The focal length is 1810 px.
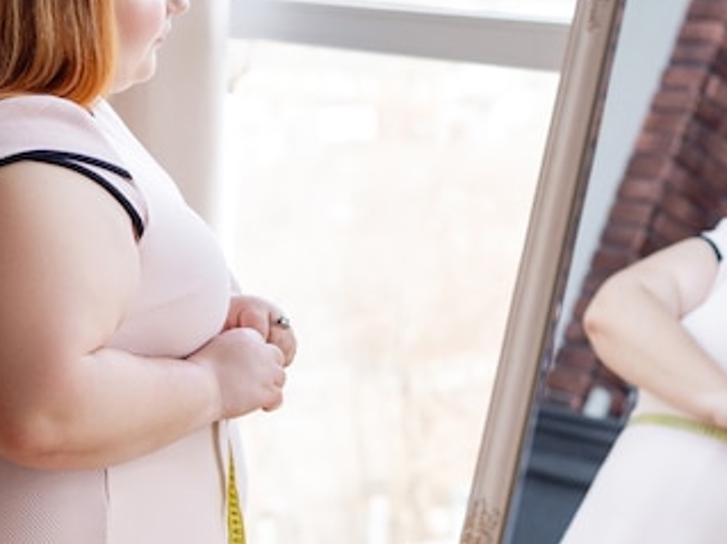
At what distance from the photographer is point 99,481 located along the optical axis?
5.58ft

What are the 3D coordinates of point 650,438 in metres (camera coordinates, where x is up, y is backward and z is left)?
(-0.17, -1.90, -0.30)

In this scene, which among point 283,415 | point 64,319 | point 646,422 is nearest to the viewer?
point 64,319

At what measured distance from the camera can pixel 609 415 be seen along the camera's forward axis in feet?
6.35

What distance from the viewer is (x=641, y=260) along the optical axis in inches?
76.5

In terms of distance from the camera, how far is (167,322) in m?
1.72

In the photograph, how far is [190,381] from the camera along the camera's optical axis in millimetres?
1703

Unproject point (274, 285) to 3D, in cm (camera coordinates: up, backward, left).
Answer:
(-3, -425, 21)

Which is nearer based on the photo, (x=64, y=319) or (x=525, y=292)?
(x=64, y=319)

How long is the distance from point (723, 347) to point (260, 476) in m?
2.46

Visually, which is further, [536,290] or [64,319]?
[536,290]

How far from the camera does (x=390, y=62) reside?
3.74 metres

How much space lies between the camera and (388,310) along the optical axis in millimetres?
4339

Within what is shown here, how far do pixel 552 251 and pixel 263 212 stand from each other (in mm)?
2130

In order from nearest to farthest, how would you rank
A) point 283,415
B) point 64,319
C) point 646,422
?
point 64,319 < point 646,422 < point 283,415

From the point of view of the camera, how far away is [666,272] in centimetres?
192

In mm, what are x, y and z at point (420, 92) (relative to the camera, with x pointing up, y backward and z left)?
(402, -4053, -127)

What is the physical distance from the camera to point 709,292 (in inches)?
74.4

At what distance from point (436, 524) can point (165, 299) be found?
2.74 m

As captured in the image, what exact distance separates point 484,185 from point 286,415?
0.74m

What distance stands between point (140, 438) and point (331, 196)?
246cm

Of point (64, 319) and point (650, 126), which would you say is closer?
point (64, 319)

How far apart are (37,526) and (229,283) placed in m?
0.31
